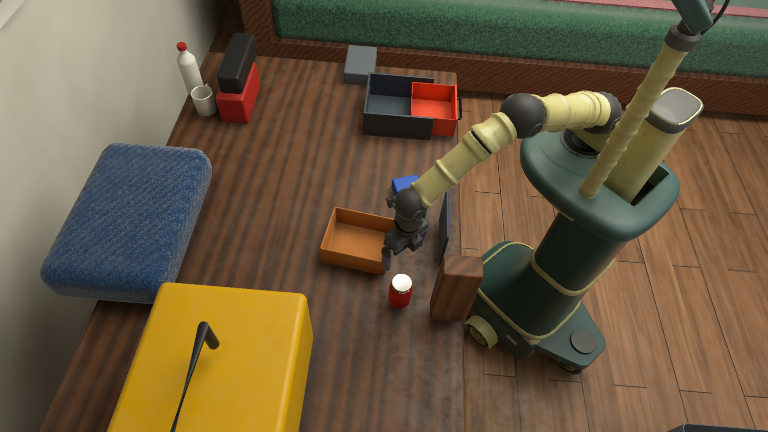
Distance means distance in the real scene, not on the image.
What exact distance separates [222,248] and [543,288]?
1092 mm

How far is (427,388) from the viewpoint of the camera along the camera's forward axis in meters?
1.32

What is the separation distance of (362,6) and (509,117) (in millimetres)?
1912

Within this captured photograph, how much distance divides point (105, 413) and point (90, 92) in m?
1.39

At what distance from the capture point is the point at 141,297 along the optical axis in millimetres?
1341

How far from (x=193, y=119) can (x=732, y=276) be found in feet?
8.55

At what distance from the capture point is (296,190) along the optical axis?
5.498 feet

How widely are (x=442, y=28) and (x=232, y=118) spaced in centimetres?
145.7

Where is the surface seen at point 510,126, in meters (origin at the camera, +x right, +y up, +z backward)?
(0.270, 0.191, -1.063)

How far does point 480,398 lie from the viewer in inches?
81.70

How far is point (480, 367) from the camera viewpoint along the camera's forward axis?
215.1cm

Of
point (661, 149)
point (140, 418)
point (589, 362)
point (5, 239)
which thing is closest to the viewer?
point (140, 418)

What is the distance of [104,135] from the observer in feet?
7.14

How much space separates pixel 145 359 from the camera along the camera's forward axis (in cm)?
106.5

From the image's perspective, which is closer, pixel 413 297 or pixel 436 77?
pixel 413 297

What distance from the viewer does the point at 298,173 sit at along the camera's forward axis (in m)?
1.72

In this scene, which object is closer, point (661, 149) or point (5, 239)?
point (661, 149)

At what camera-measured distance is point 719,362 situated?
2218mm

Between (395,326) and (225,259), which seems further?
(225,259)

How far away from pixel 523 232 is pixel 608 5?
1.36 m

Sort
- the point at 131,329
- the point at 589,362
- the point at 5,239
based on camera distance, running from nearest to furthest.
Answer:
1. the point at 131,329
2. the point at 5,239
3. the point at 589,362

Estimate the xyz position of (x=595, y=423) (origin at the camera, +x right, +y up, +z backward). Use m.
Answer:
(0.866, -0.850, -2.040)

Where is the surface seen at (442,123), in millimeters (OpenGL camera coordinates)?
(210, 333, -1791)
